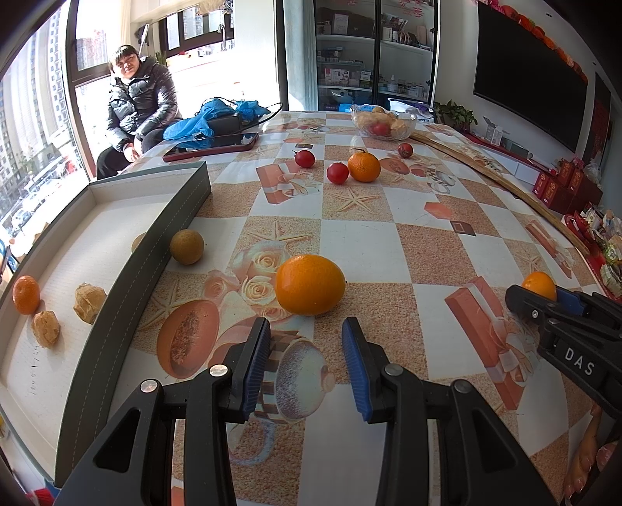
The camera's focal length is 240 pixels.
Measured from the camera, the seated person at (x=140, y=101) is 82.9 centimetres away.
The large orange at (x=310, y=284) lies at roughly 11.7 centimetres from the camera.
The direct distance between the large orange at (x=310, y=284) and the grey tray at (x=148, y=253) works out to 11.1 centimetres.
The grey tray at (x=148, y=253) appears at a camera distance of 13.6 centimetres.
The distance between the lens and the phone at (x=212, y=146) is 32.8 centimetres.
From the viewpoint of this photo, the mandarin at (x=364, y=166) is 22.5 centimetres away.
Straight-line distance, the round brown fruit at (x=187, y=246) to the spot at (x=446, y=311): 17.7 centimetres.
